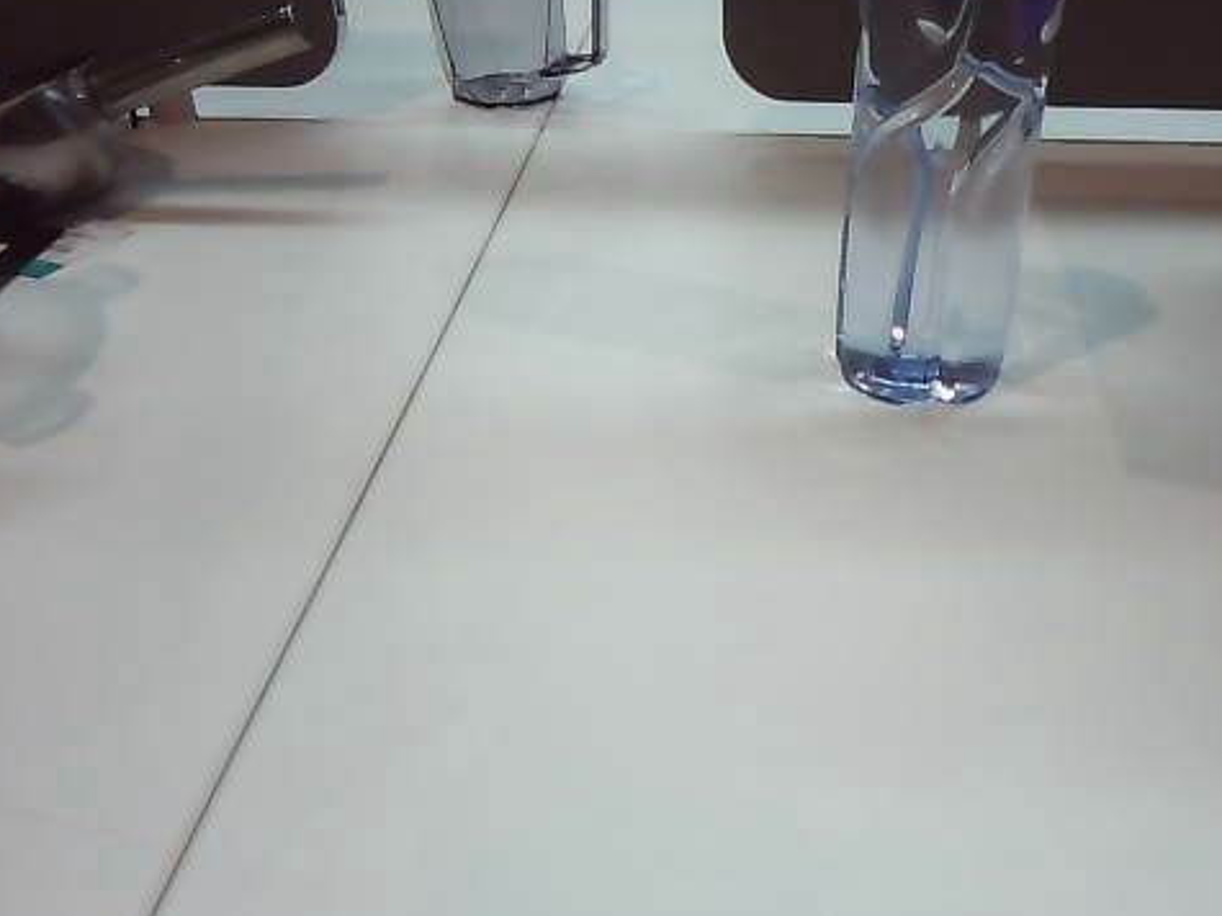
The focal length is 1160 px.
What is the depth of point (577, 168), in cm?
61.2
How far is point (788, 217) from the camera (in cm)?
56.6
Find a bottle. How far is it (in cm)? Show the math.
Location: (958, 34)
Edges: (849, 174), (1027, 187)
Span in pixels = sqrt((1027 - 849)^2 + (187 - 174)^2) = 178 px
Actual span: about 5.8 cm
Depth = focal length * actual span / span in pixels = 1160 * 5.8 / 178 = 37.8 cm
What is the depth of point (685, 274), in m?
0.511
